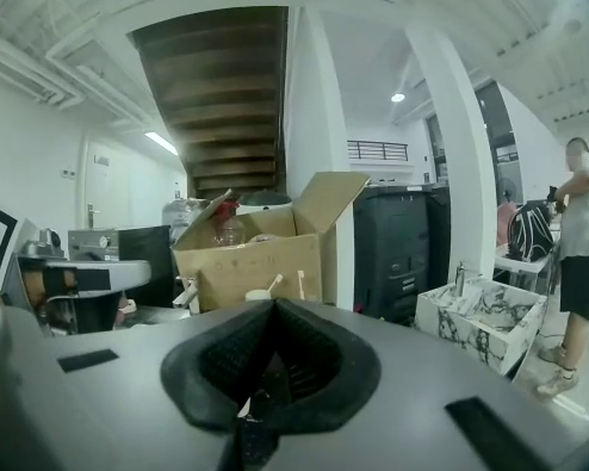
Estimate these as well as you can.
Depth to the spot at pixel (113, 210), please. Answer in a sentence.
I'd say 1.93 m.
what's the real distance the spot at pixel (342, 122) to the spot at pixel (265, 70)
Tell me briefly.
Roughly 1.13 m.
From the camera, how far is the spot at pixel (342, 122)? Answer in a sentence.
That's 0.81 m.
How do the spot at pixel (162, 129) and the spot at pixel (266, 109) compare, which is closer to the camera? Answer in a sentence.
It looks like the spot at pixel (266, 109) is nearer.
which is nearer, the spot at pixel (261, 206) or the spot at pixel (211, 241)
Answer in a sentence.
The closer one is the spot at pixel (211, 241).
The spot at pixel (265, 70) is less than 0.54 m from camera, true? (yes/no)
no
